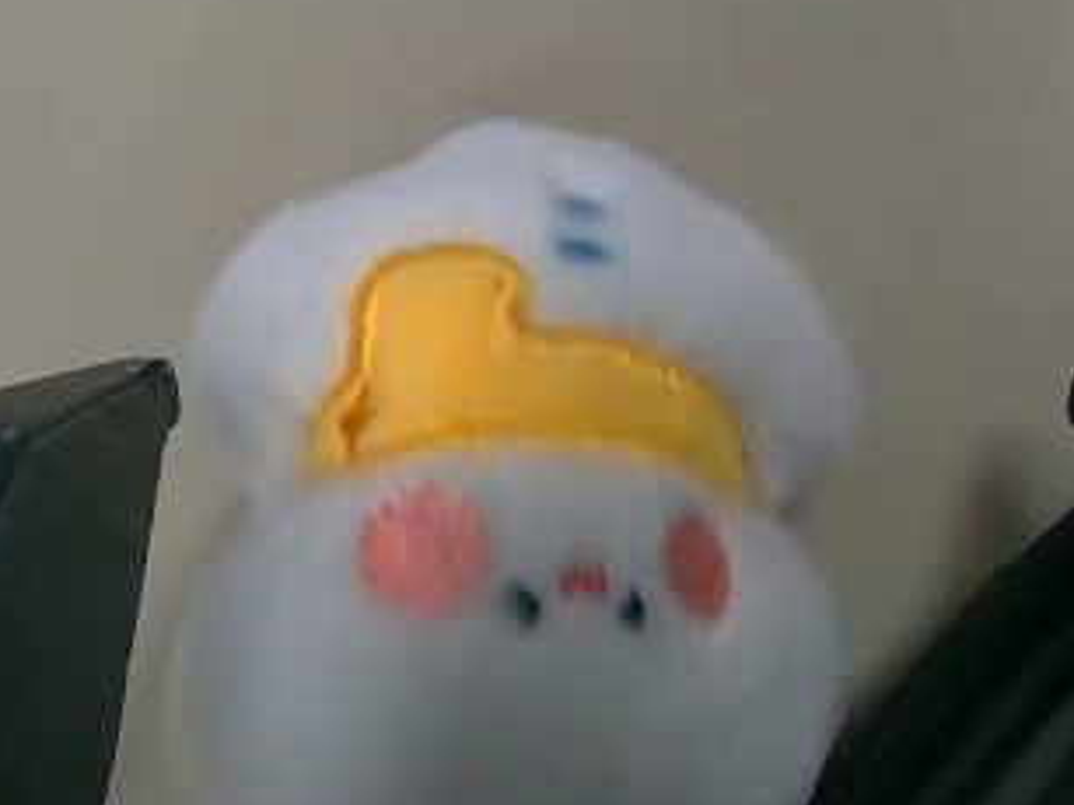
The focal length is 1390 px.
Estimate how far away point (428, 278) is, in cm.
11.7
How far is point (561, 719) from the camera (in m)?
0.099
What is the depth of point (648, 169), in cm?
12.5
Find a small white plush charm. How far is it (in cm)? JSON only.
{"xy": [512, 652], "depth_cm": 9.9}
